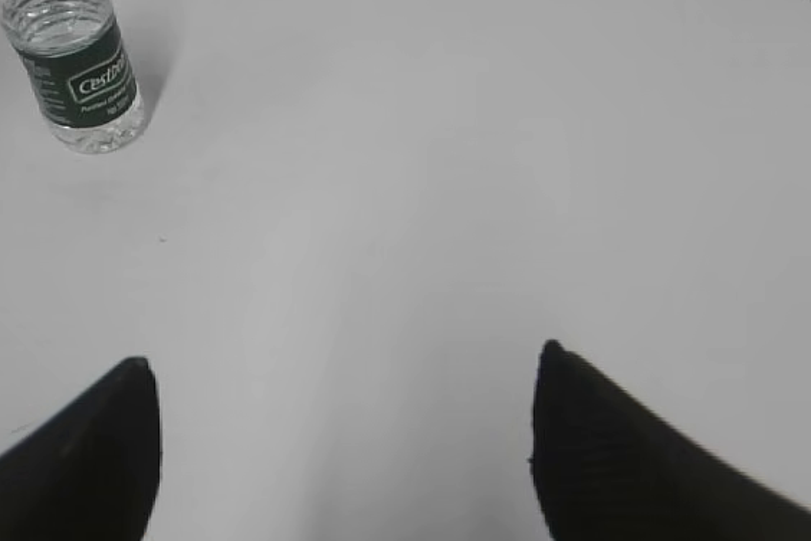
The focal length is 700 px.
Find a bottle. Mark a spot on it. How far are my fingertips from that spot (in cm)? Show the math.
Where the fingertips would meet: at (347, 401), depth ~ 12.1 cm
Bottle: at (75, 55), depth ~ 36.9 cm
Forward = object depth - fingertip depth = 36.9 - 12.1 = 24.8 cm
Right of the fingertips ~ -14.4 cm
Down from the fingertips ~ -12.8 cm
Distance = sqrt(forward**2 + right**2 + down**2) = sqrt(24.8**2 + (-14.4)**2 + (-12.8)**2) = 31.4 cm
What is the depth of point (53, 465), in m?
0.084
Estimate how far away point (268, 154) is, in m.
0.432
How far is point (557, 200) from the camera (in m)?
0.413
